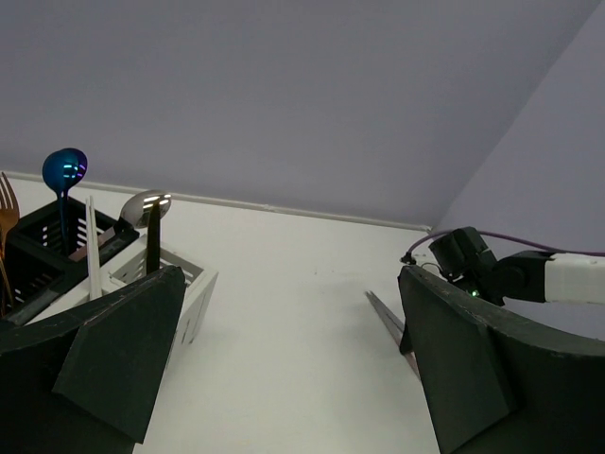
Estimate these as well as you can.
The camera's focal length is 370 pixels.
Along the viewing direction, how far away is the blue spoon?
43.9 centimetres
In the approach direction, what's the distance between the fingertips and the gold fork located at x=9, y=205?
17.8 centimetres
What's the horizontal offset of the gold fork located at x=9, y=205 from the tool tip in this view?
Left 29.8 centimetres
